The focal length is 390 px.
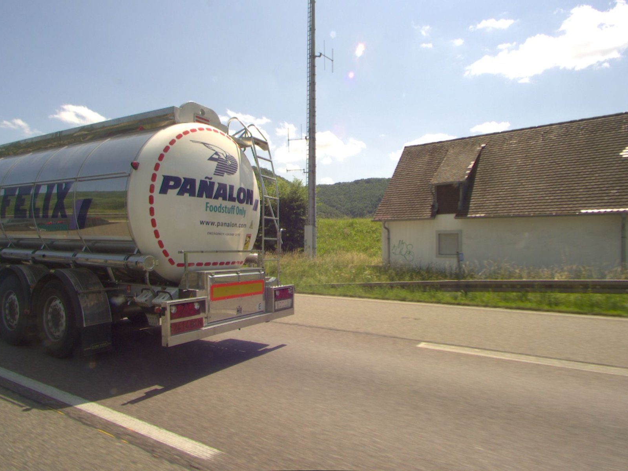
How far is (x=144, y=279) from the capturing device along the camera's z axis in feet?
17.6

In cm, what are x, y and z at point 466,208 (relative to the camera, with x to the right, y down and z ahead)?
(673, -114, 1706)

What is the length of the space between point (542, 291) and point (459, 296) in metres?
1.95

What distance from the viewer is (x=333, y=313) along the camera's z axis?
8.89m

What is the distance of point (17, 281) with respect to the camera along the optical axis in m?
5.73

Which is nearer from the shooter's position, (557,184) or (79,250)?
(79,250)

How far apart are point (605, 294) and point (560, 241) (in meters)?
6.82

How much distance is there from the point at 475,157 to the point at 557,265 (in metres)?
6.16

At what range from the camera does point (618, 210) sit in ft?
44.7

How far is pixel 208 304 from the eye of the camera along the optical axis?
14.5 feet

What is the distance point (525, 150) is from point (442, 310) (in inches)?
474

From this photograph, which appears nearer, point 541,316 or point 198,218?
point 198,218

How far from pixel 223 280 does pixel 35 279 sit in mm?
3098

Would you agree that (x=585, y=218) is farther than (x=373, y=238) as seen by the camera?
No

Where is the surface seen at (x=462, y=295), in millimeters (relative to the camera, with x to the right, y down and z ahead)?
(4081, 1586, 10603)

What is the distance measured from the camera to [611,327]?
7.39 m

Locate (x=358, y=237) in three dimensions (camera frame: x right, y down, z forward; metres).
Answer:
(3.73, 0.20, 32.32)

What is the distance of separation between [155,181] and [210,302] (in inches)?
58.2

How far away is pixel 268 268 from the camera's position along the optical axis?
19.1 ft

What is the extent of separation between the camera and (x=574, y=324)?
7761 mm

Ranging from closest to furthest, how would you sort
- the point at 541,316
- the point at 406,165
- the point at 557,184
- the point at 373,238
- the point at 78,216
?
the point at 78,216
the point at 541,316
the point at 557,184
the point at 406,165
the point at 373,238

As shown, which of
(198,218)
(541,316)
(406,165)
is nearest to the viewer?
(198,218)

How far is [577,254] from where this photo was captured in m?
14.7
